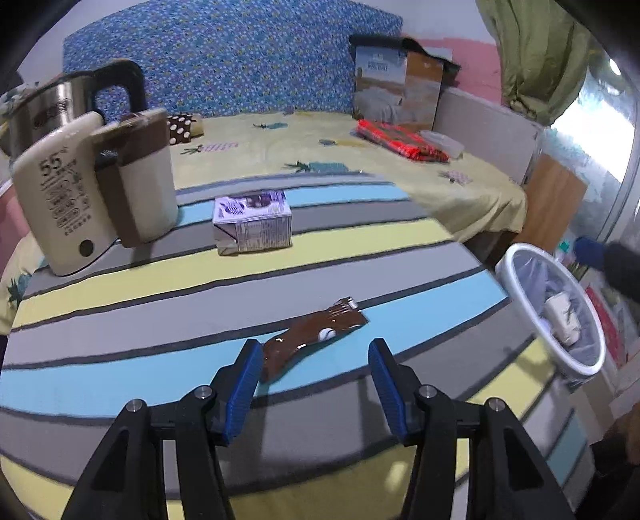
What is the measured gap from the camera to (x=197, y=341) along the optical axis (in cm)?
15.2

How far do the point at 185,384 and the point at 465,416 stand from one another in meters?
0.151

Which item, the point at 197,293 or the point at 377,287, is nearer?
the point at 197,293

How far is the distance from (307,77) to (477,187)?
1.016 m

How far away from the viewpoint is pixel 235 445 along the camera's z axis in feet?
0.358

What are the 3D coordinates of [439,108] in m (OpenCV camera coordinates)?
(0.682, -0.959, 0.999)

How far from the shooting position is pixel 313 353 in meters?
0.157

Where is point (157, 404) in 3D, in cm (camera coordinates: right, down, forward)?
(-10.0, 7.8, 11.5)

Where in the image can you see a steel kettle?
[52, 108]

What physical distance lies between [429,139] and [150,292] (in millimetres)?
1179

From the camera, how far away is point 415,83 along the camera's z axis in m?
0.802

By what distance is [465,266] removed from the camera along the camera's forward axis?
24.0 cm

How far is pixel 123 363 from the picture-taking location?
0.419ft

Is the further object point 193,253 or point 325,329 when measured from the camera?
point 193,253

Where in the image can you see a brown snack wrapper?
(316,338)

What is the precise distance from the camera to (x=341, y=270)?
0.215m

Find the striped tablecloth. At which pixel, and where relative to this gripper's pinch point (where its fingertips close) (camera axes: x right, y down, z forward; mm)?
(160, 280), offset (-139, -35, 55)

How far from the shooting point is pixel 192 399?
6.8 centimetres

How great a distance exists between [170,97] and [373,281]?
1.290 m

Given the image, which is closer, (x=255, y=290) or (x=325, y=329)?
(x=325, y=329)

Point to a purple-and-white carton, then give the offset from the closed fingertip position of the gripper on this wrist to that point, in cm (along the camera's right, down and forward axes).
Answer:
[252, 224], offset (-5.6, -8.3, 7.1)
